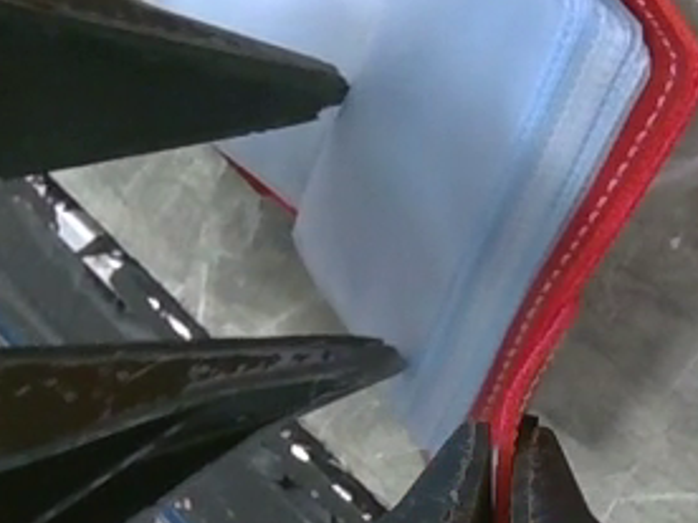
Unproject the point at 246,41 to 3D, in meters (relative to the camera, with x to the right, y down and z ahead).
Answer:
(-0.018, -0.041, 0.197)

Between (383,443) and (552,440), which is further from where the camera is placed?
(383,443)

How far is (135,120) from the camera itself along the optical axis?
204mm

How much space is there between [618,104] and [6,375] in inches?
3.61

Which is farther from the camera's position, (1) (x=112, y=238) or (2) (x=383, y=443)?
(1) (x=112, y=238)

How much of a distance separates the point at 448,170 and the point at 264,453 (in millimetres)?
134

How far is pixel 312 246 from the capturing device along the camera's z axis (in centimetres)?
22.0

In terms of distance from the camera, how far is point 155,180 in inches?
11.22

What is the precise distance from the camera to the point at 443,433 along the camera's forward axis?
179 mm

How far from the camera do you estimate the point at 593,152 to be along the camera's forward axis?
0.463 feet

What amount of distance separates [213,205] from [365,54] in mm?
83

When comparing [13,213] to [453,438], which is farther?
[13,213]

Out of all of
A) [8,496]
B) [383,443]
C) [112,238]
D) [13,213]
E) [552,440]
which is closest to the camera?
[552,440]

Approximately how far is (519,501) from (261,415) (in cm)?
8.5

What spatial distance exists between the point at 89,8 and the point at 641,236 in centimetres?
10.5

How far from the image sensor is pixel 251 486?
286mm

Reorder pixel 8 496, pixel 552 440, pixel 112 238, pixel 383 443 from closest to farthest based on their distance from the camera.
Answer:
1. pixel 552 440
2. pixel 8 496
3. pixel 383 443
4. pixel 112 238

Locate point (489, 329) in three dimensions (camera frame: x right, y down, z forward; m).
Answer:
(0.023, 0.011, 0.164)

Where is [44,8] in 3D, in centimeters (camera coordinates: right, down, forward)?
(-4.8, -4.0, 17.4)

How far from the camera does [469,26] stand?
167 mm

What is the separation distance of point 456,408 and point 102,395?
5.9cm

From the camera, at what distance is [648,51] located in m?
0.133

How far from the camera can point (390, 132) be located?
0.190m
